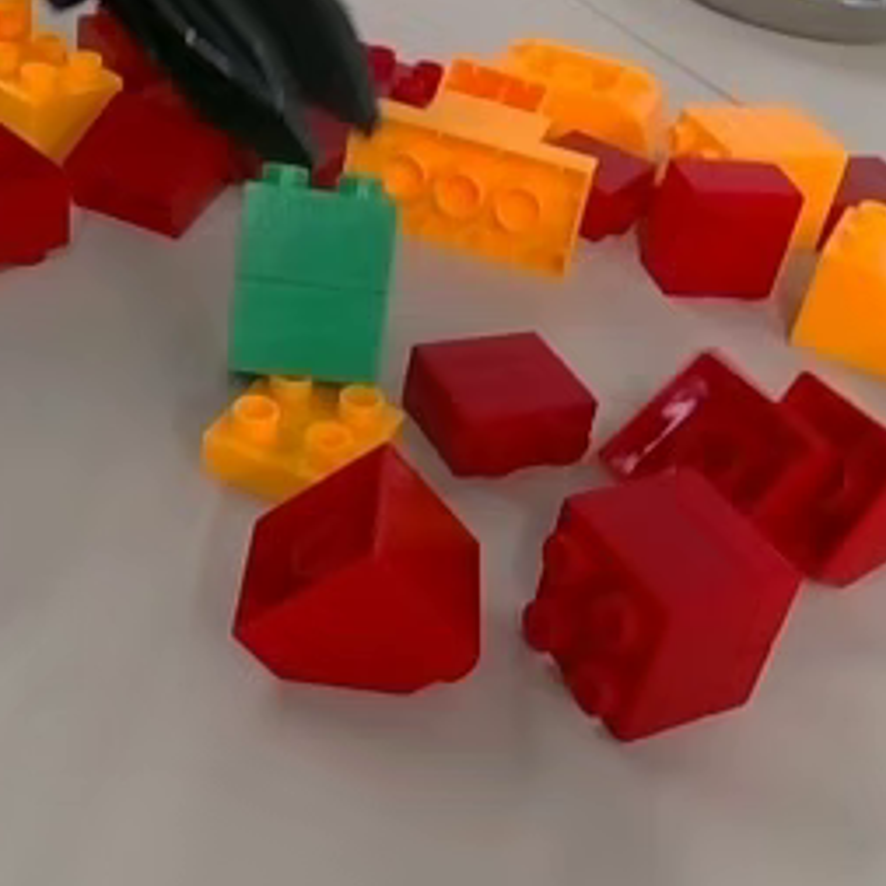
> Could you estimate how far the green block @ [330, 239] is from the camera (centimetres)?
27.6 centimetres.
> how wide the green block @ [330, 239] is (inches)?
0.7 inches.
